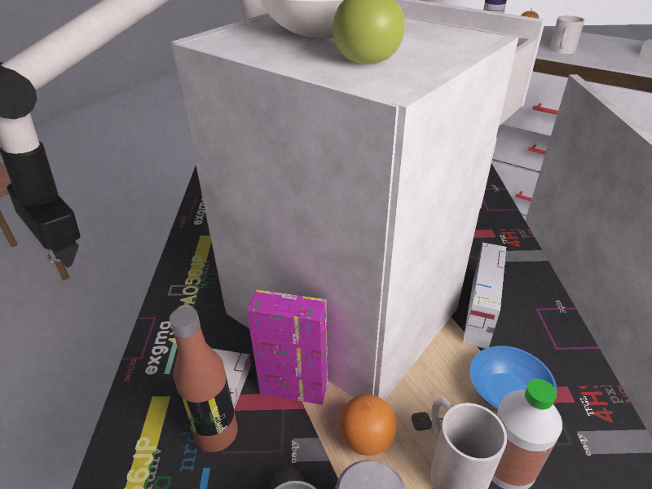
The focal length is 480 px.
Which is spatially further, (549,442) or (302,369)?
(302,369)

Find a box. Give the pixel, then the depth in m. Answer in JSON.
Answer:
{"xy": [289, 345], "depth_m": 0.630}

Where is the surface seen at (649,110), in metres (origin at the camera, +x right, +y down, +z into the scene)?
(0.795, -0.330, 1.194)

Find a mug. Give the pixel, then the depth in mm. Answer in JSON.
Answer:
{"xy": [472, 440], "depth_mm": 613}

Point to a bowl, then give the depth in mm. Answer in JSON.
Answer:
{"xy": [505, 372], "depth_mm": 736}

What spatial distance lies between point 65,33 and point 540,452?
2.370 ft

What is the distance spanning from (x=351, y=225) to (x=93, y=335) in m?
1.49

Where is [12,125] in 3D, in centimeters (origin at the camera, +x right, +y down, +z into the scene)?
(-35.8, -13.6, 55.5)

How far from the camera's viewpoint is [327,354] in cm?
69.6

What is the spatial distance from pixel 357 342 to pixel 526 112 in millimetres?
1028

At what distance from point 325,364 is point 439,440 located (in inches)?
7.38

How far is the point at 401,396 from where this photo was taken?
71.1cm

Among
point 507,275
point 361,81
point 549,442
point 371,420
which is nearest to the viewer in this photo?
point 361,81

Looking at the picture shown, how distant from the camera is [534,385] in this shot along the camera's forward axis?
21.02 inches

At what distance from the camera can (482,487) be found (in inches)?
22.17

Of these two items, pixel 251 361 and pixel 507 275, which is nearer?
pixel 251 361

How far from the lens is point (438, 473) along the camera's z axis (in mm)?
584

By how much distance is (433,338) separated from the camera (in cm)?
79.3

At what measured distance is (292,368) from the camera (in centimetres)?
66.1

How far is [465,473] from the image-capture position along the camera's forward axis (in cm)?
54.1
